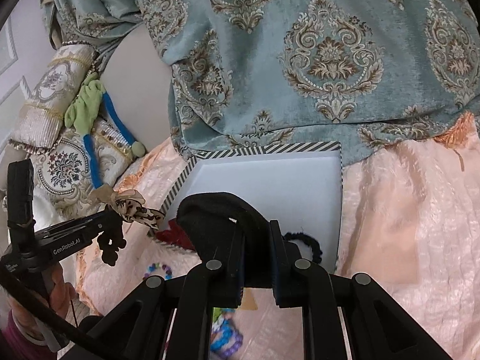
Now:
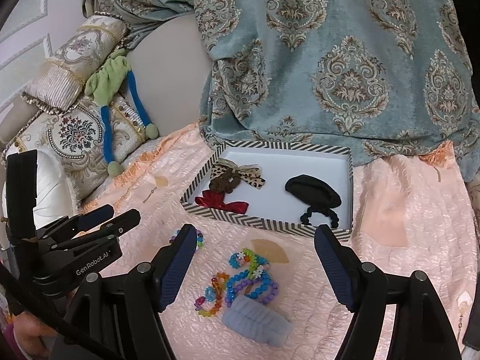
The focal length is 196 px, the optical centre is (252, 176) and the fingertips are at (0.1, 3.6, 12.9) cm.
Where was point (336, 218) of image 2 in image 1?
[318, 250]
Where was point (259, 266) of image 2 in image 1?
[220, 316]
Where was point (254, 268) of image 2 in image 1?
[216, 318]
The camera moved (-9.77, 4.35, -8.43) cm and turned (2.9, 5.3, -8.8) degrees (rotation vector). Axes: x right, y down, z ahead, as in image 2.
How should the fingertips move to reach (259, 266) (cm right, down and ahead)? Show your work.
Match in image 1: (220, 316)
Lens distortion: too large to triangulate
Depth ~ 27.3 cm
Right of the camera ~ 1.0 cm
Down from the camera ~ 13.4 cm
From the fingertips = (right, down, depth) - fingertips = (1.0, 13.4, 27.3) - (0.1, 3.6, 12.9) = (0.9, 9.8, 14.4) cm
Would the fingertips close on that exact spot? no
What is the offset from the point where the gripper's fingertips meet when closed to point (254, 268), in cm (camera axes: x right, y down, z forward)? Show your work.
Match in image 1: (216, 318)
Lens distortion: too large to triangulate
Depth ~ 27.4 cm
Right of the camera ~ 0.3 cm
Down from the camera ~ 13.8 cm
From the fingertips = (right, down, depth) - fingertips = (0.3, 13.8, 27.4) - (0.1, 3.6, 12.9) = (0.2, 10.2, 14.5) cm
Would the fingertips close on that exact spot? no
